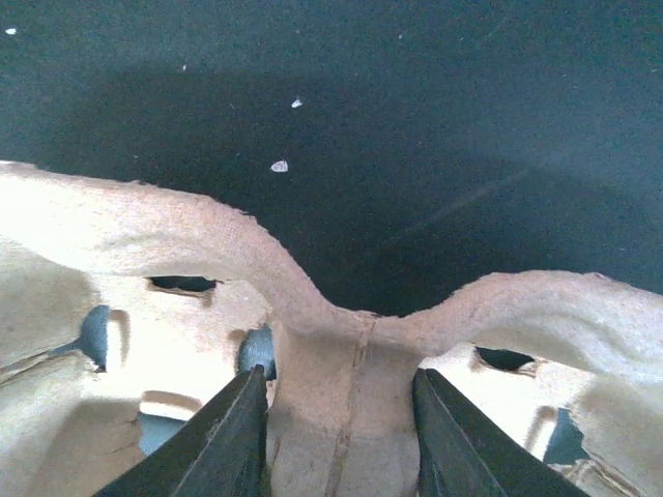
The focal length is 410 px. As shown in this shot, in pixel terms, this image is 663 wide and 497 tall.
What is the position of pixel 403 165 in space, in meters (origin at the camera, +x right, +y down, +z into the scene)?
(0.021, -0.023, 0.111)

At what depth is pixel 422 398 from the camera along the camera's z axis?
0.084m

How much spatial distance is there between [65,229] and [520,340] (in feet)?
0.322

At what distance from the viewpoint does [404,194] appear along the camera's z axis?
0.113 meters

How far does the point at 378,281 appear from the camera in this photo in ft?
0.389

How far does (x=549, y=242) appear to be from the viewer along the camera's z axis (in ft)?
0.376

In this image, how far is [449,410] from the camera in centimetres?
7.1

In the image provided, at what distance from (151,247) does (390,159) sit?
6.5cm

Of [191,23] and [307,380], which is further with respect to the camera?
[191,23]

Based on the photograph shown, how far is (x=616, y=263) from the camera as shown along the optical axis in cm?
11.5

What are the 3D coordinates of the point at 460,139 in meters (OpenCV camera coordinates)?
(0.036, -0.030, 0.109)

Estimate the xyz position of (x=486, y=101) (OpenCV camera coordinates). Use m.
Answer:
(0.042, -0.039, 0.107)

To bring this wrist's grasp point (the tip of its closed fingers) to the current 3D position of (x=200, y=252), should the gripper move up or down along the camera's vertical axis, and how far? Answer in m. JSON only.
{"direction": "up", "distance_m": 0.033}

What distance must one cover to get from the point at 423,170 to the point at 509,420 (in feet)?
0.254

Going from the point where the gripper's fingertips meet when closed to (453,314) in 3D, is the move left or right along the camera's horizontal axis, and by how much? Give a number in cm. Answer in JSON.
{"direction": "right", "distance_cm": 2.2}

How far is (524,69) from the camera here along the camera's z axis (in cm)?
10.5

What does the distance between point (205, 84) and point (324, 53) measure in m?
0.033

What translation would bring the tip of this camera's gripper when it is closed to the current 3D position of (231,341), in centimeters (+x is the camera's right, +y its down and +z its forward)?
(-3.1, -0.7, 2.2)

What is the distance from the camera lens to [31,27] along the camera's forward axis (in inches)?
4.19

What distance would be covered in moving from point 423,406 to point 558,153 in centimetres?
7.7

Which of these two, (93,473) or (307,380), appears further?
(93,473)

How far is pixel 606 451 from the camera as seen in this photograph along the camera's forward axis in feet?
0.370

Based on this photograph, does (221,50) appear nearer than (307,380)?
No

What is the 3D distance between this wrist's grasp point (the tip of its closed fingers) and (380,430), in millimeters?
17

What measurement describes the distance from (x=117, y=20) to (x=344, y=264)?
0.293ft
